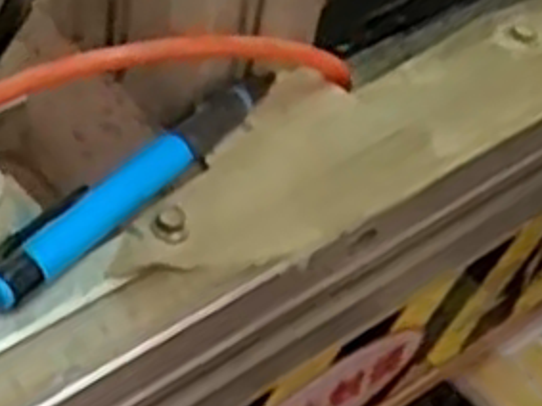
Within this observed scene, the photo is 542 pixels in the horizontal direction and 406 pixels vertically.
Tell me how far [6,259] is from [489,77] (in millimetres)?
179

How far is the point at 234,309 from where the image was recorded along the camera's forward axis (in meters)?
0.361

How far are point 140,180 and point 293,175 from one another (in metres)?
0.049

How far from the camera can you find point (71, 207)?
0.340 m

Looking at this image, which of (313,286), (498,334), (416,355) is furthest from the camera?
(498,334)

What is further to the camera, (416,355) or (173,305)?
(416,355)

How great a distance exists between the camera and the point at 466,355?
0.554 meters

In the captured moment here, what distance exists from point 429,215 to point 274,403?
0.280ft

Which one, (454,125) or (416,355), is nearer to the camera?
(454,125)

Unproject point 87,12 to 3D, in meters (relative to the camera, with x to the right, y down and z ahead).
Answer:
(-0.058, -0.060, 0.386)

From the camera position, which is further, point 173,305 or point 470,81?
point 470,81

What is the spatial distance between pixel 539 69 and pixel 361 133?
0.074 meters

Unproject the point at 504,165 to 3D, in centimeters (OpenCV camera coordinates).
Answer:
(7.9, -1.3, 43.5)

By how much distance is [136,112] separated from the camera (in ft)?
1.321

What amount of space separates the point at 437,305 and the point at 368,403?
0.052 m

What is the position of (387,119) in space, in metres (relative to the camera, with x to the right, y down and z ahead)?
(0.037, -0.026, 0.398)

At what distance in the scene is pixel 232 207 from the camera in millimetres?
364

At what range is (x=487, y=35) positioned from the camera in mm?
435

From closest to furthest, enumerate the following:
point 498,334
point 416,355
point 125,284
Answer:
point 125,284
point 416,355
point 498,334

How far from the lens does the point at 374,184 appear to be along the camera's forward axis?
379 mm

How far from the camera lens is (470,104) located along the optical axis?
410 millimetres

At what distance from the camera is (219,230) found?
1.172ft

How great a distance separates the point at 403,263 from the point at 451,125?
59 mm
